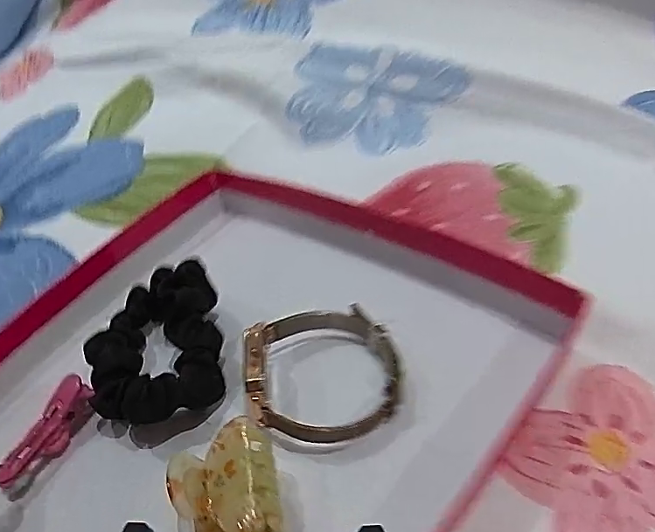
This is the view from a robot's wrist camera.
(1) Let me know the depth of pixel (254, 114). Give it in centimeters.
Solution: roughly 35.2 centimetres
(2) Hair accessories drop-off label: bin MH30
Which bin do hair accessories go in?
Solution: Bin MH30
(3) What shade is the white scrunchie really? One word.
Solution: Black
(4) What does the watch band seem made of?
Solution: Gold-toned metal
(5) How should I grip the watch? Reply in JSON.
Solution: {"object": "watch", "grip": "gently by the band", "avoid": "pressing on the watch face"}
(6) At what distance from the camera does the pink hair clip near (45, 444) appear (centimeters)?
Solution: roughly 19.0 centimetres
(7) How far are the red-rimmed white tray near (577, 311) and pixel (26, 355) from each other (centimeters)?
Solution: roughly 24.5 centimetres
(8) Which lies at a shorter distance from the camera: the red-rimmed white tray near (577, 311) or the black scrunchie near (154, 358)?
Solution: the red-rimmed white tray
